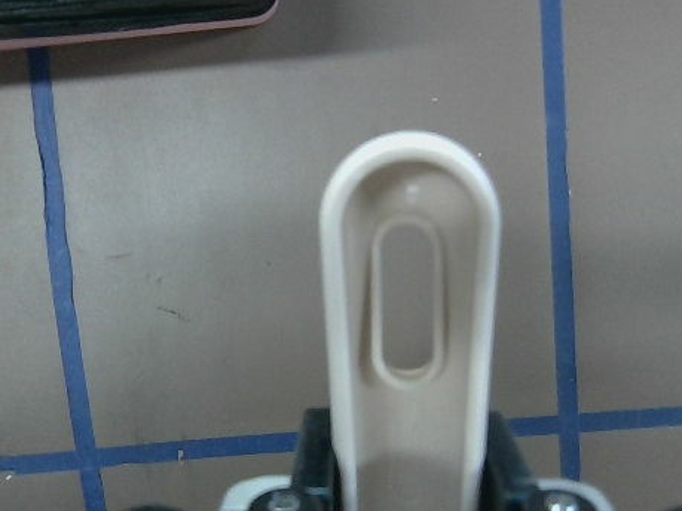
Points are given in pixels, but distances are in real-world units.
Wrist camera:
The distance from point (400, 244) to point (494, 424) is 0.184 m.
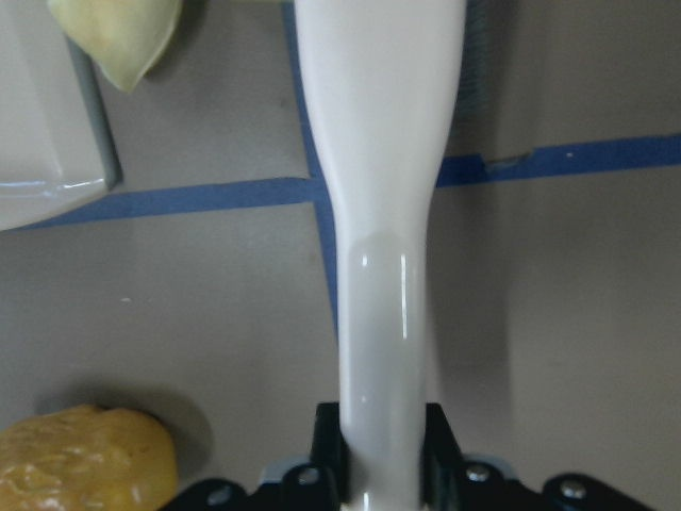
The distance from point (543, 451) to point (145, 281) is 0.179 m.
